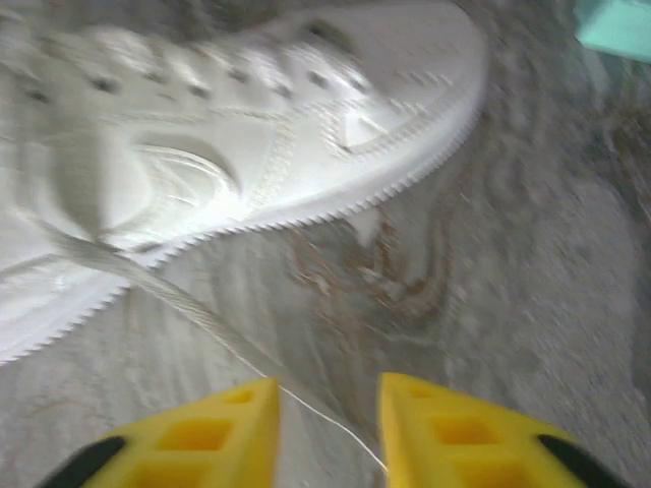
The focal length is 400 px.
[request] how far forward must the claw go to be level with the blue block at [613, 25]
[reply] 178 mm
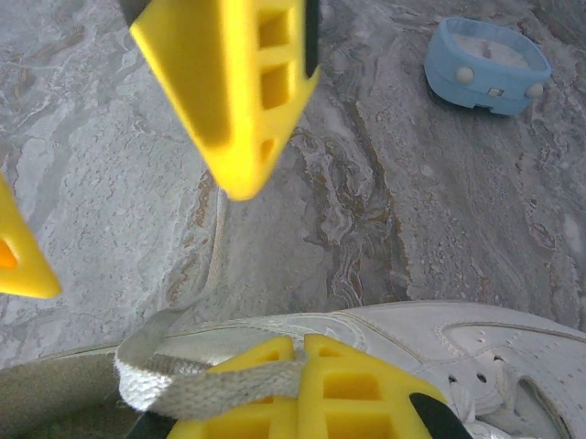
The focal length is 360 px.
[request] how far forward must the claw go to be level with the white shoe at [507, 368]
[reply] 29 mm
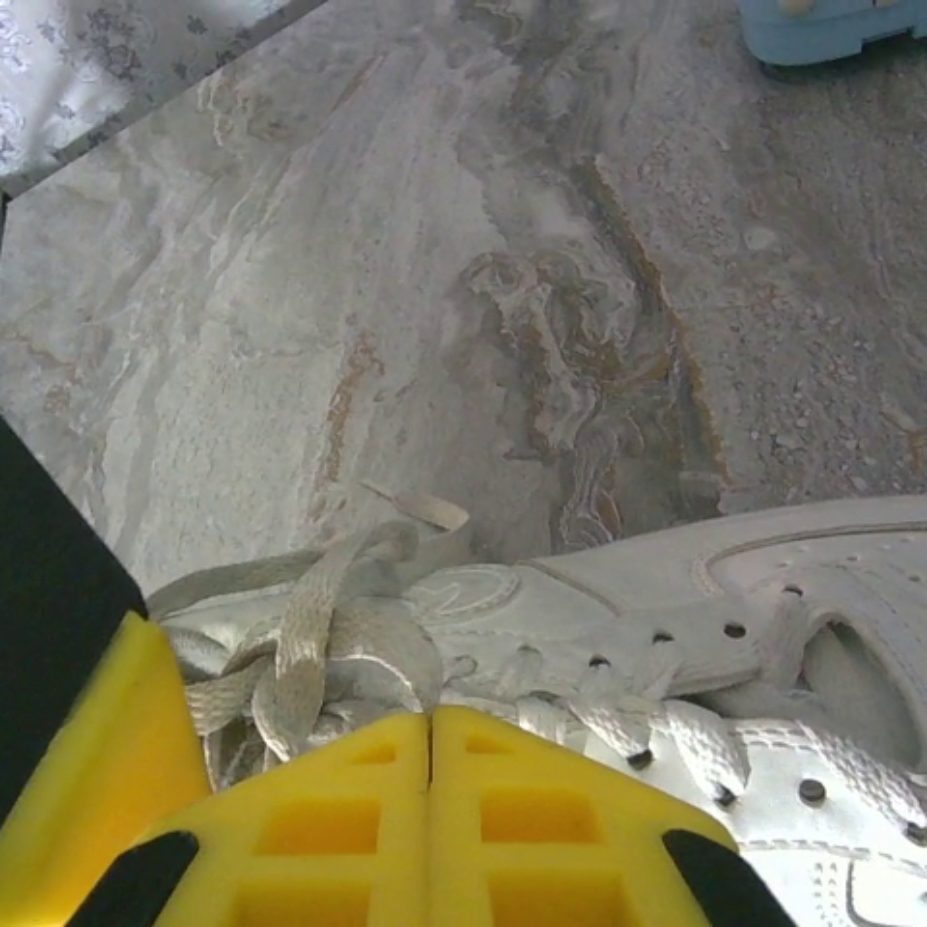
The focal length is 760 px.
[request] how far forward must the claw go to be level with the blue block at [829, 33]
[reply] 233 mm
